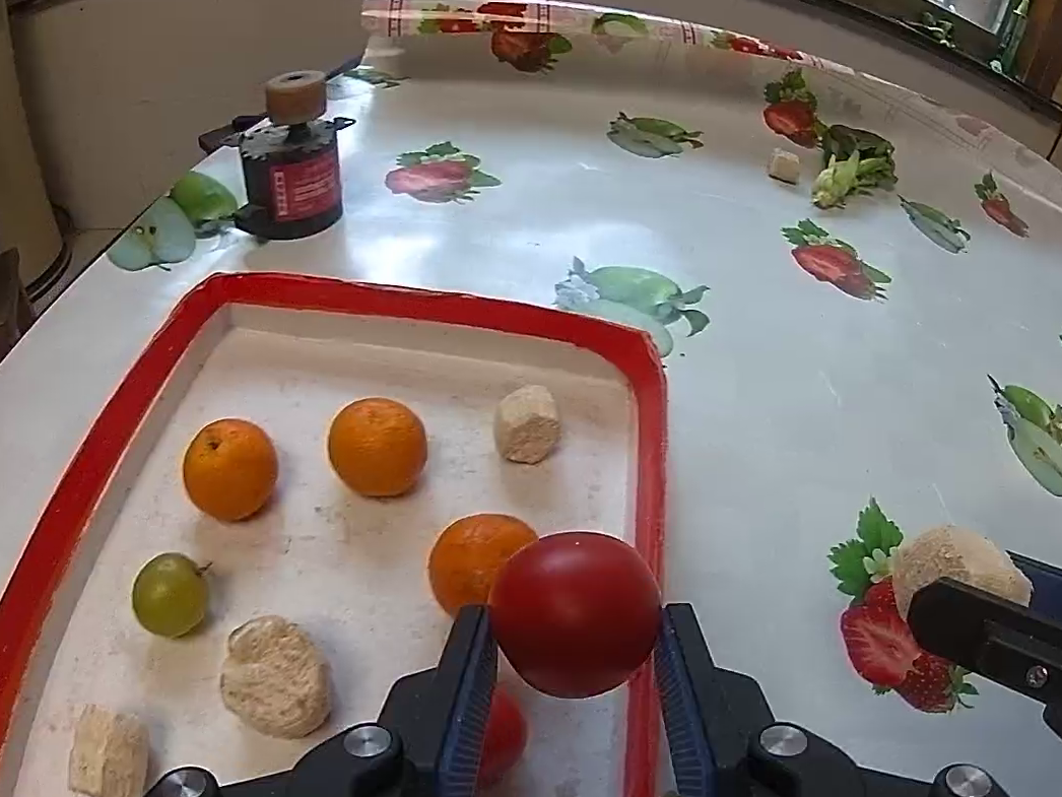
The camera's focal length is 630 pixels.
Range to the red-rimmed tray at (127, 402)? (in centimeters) Around 19.9 cm.
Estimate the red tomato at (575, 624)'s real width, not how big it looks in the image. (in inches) About 1.3 in, judging by the image.
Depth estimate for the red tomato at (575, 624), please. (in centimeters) Roughly 10.7 cm from the viewpoint.
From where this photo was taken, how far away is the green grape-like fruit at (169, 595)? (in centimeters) Its depth is about 16.1 cm.
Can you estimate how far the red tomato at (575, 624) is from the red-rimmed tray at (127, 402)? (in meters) Straight line: 0.203 m.
